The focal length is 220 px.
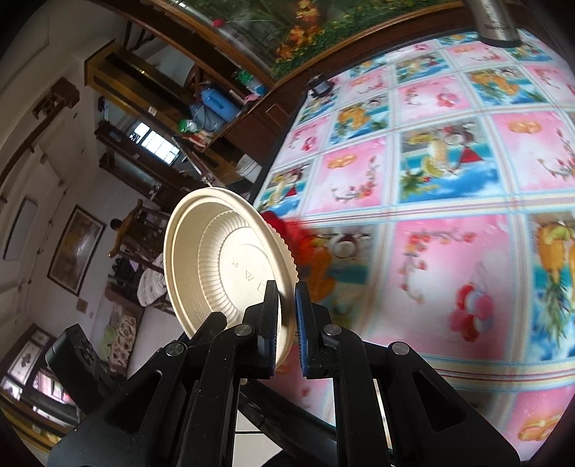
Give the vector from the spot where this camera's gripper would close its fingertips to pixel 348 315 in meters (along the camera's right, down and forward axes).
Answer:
(0.060, 0.041, 0.069)

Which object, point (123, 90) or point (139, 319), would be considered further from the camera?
point (139, 319)

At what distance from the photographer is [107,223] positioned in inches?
144.87

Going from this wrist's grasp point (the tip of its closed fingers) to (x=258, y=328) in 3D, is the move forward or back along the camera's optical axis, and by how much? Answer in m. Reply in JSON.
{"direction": "back", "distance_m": 0.045}

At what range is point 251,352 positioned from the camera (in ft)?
0.24

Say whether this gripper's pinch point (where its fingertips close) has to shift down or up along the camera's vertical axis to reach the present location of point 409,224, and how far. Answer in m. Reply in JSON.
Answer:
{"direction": "up", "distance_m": 0.048}

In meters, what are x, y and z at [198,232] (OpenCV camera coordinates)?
(-0.075, -0.003, 0.183)

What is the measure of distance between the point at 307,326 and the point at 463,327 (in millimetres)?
136

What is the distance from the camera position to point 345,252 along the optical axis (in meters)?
0.24

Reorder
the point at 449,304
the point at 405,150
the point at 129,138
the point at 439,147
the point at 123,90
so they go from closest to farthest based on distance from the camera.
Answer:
the point at 449,304 → the point at 439,147 → the point at 405,150 → the point at 123,90 → the point at 129,138

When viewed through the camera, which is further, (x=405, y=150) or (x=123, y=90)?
(x=123, y=90)

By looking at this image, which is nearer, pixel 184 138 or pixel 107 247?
pixel 184 138

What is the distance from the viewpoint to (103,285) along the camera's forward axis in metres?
3.36

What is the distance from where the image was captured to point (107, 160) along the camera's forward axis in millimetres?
3578

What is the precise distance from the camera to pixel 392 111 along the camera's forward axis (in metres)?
0.29

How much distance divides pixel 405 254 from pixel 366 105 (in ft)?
1.05

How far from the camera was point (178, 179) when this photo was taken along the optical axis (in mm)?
3503

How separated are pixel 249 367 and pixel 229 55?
1.67 m

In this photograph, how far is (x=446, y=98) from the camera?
218 millimetres

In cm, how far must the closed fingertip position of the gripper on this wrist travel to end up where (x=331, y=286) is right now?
11.4

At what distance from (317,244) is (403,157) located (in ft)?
0.52

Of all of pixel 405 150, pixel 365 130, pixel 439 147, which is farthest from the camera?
pixel 365 130

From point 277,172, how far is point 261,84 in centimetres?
121.8

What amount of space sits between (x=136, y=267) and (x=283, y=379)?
414.2 centimetres

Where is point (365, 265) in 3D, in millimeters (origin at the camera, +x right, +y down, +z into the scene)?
(82, 30, 213)

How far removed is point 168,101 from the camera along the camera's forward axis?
1714mm

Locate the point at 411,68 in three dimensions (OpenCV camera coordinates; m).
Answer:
(0.269, -0.356, 0.309)
